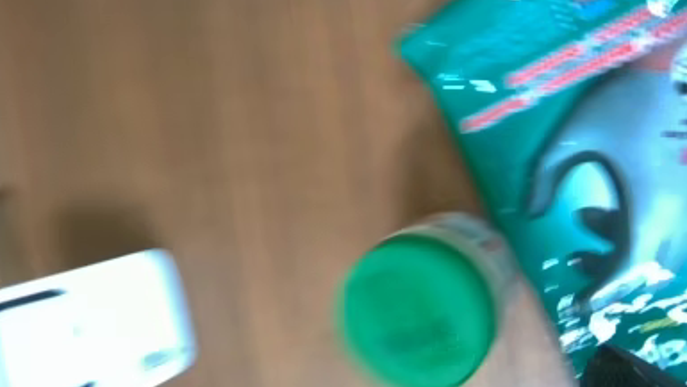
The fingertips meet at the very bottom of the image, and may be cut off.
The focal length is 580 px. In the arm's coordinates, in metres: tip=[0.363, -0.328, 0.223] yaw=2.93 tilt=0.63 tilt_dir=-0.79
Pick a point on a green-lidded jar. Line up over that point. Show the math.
Green-lidded jar: at (418, 305)
Going straight down, the gripper lands at: (516, 202)
Offset right in the image ≈ -0.023 m
Offset up in the image ≈ -0.035 m
Image right, in the arm's axes = (cos(yaw), sin(yaw)) = (cos(2.93), sin(2.93)) = (-0.978, 0.210)
Image up, in the arm's axes = (-sin(yaw), cos(yaw)) = (-0.210, -0.978)
Move = offset right × image right + offset up × image up = -0.023 × (-0.978, 0.210) + (-0.035) × (-0.210, -0.978) = (0.030, 0.029) m
Goal = tip + move = (0.363, -0.328) + (0.030, 0.029) = (0.393, -0.299) m
Distance to move = √(0.030² + 0.029²) = 0.042 m
Lined up before moving (within 0.02 m)? 0.042 ≥ 0.02, so no
